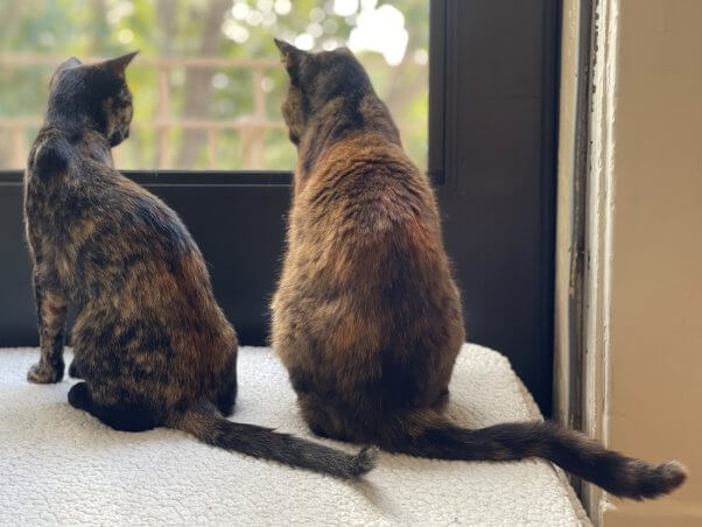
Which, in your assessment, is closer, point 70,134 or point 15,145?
point 70,134

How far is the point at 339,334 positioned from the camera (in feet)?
3.24

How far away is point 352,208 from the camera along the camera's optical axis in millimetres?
1047

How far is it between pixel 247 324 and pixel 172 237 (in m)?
0.47

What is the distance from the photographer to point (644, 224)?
1136 mm

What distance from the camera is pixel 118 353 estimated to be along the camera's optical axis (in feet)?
3.52

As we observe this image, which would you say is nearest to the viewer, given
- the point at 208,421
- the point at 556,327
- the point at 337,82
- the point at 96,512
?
the point at 96,512

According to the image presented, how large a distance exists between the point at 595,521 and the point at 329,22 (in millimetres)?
1058

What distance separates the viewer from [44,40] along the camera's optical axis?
165 centimetres

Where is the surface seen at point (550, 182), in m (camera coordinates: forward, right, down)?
(1.49, 0.37, -0.15)

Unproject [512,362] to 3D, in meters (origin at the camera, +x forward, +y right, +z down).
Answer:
(1.56, 0.31, 0.19)

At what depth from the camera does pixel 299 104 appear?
132 centimetres

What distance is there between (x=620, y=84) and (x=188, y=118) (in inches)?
36.5

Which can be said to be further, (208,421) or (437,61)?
(437,61)

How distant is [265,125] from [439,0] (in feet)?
1.44

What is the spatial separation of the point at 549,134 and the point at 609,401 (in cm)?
53

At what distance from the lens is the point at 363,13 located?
162 centimetres

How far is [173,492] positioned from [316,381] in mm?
230

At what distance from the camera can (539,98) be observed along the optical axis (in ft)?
4.82

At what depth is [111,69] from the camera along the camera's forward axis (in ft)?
4.23

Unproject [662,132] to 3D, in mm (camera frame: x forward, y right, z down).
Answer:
(1116, 436, -183)

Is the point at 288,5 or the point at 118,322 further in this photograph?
the point at 288,5

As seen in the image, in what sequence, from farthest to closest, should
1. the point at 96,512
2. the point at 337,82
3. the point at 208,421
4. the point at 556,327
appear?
the point at 556,327
the point at 337,82
the point at 208,421
the point at 96,512
